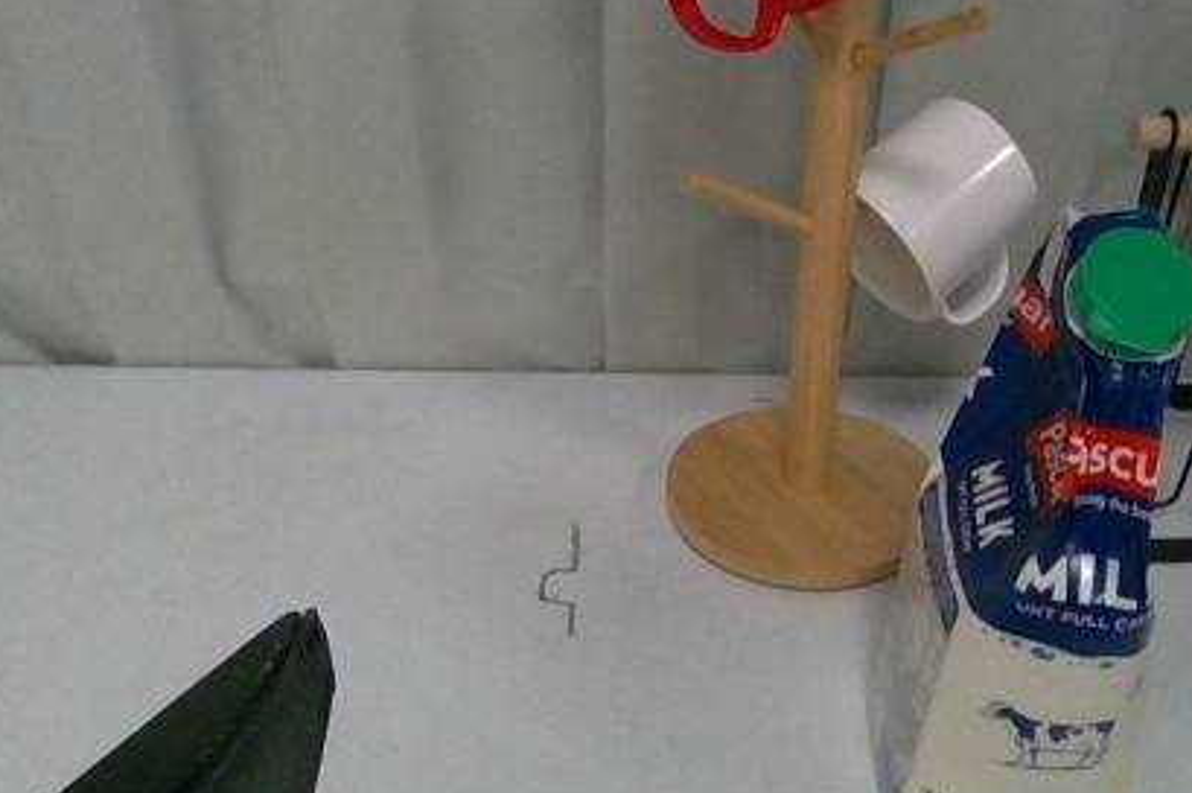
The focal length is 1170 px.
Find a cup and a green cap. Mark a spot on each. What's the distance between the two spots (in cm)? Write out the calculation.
Cup: at (948, 188), depth ≈ 45.3 cm
Green cap: at (1135, 295), depth ≈ 27.1 cm
Offset across the image ≈ 5.5 cm
Depth offset = 45.3 − 27.1 = 18.2 cm
Distance = √(offset across the image² + depth offset²) = √(5.5² + 18.2²) = 19.0 cm
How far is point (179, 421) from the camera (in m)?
0.58
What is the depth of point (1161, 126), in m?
0.46
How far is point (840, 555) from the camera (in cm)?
47.9
